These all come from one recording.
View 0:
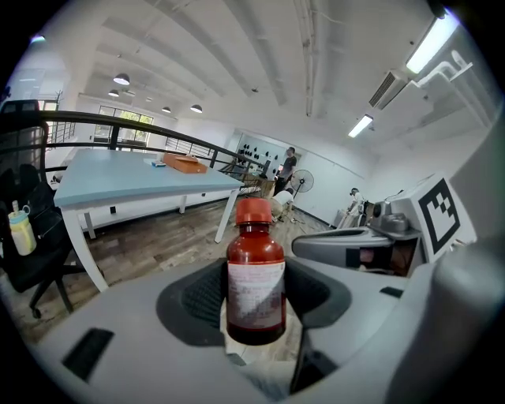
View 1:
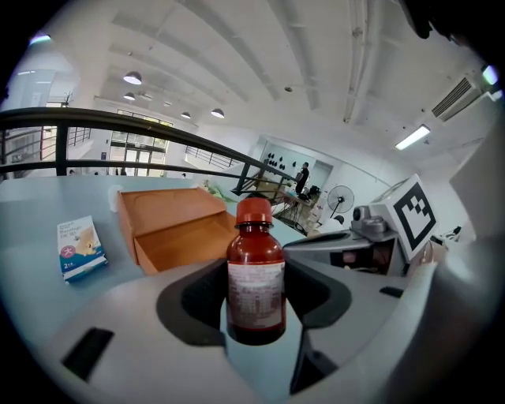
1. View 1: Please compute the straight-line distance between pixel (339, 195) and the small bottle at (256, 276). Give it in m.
approx. 3.97 m
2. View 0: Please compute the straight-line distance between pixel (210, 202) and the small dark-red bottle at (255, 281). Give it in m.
approx. 2.22 m
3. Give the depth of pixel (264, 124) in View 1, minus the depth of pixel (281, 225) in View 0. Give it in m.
1.52 m
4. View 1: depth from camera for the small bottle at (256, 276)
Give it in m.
approx. 0.07 m
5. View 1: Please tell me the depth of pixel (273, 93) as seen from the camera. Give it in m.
approx. 3.23 m
